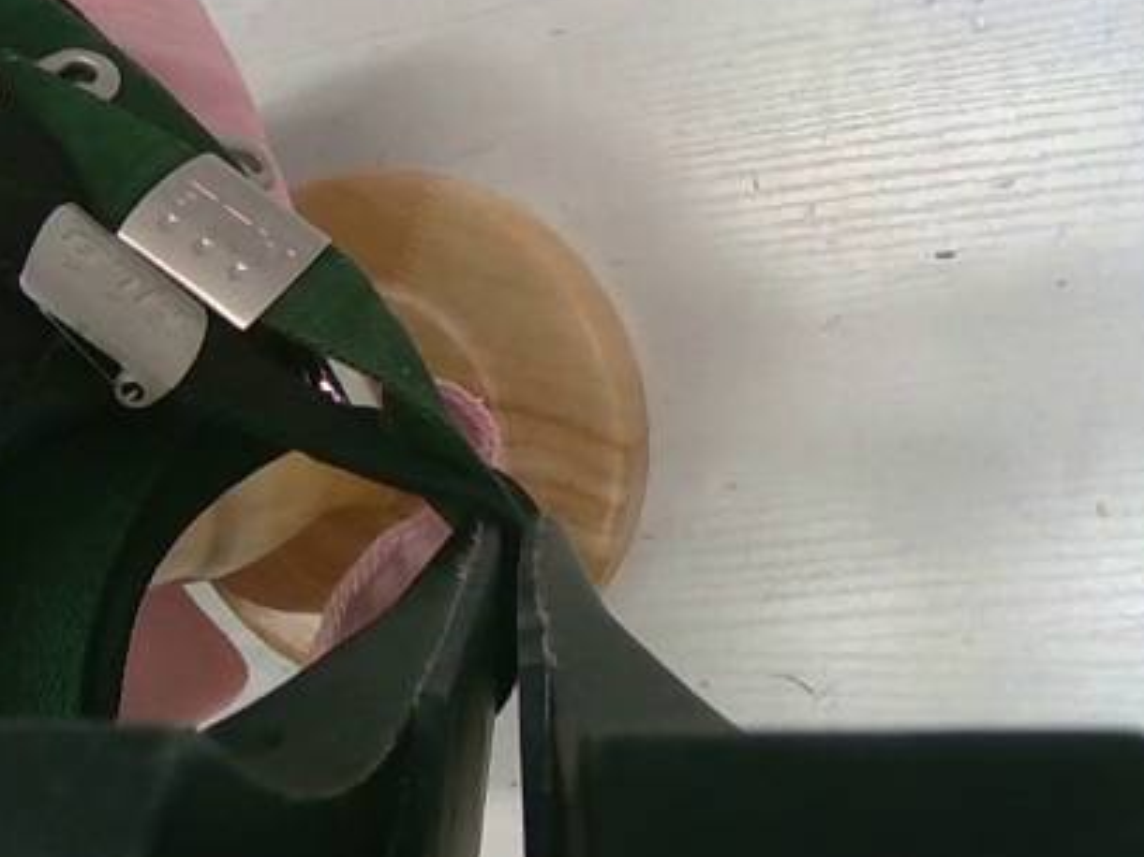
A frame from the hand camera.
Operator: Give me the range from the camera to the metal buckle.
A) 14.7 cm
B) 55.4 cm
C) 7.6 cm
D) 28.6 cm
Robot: A
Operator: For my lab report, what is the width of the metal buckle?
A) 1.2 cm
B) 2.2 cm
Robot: B
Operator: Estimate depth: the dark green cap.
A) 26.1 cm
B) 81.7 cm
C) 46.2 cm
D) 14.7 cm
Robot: D
